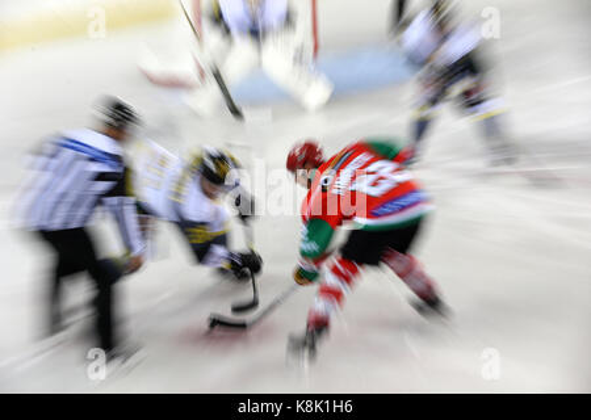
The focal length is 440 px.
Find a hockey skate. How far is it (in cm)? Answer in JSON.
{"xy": [432, 307], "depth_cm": 304.4}
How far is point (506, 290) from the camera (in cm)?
336.1
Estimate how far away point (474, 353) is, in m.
2.81
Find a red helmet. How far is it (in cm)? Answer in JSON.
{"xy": [305, 155], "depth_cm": 292.7}
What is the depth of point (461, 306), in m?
3.27
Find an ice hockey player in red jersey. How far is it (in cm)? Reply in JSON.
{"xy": [373, 219], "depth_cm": 262.3}
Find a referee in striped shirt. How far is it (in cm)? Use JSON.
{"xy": [74, 205], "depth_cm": 276.1}
